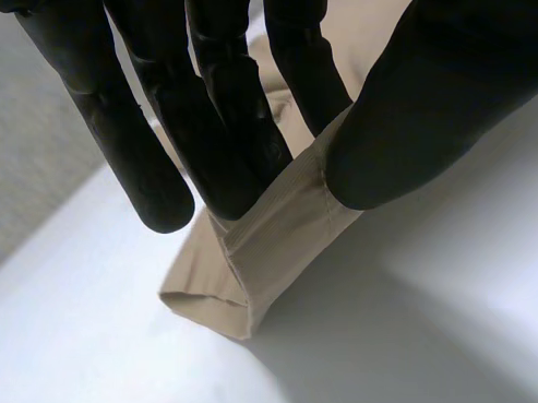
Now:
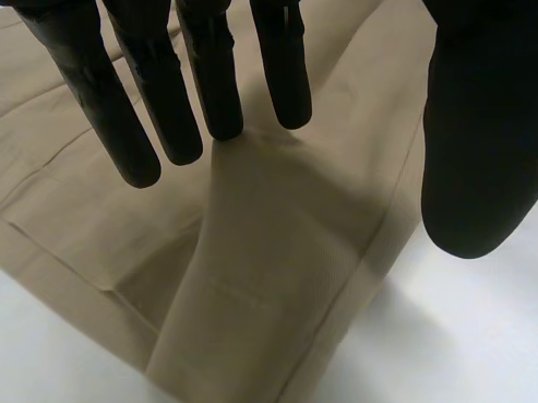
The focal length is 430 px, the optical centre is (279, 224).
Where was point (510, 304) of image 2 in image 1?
out of view
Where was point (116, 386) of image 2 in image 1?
out of view
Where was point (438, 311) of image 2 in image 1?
out of view
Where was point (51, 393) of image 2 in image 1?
out of view
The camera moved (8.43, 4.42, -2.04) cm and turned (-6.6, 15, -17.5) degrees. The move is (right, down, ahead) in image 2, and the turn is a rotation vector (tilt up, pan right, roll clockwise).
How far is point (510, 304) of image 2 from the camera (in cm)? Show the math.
Match in image 1: out of view, so can't triangulate
Depth by eye ≈ 18.1 cm
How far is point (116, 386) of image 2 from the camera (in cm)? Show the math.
Match in image 1: out of view, so can't triangulate
Depth by eye ≈ 17.2 cm
